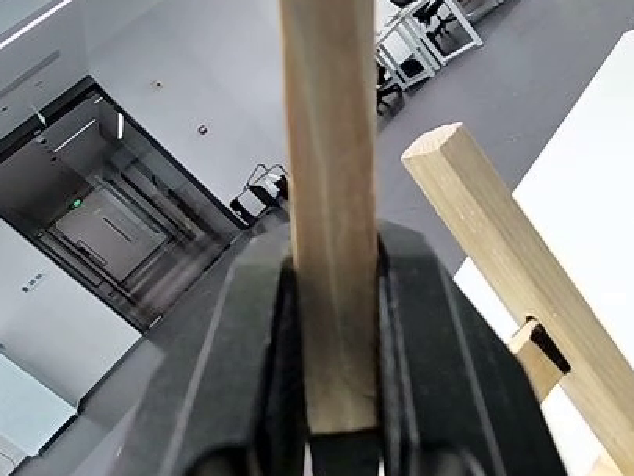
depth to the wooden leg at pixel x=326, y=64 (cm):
6.4
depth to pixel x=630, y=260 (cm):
39.6
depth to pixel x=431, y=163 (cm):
20.4
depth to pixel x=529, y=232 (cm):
20.0
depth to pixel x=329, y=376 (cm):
7.9
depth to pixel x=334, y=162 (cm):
6.7
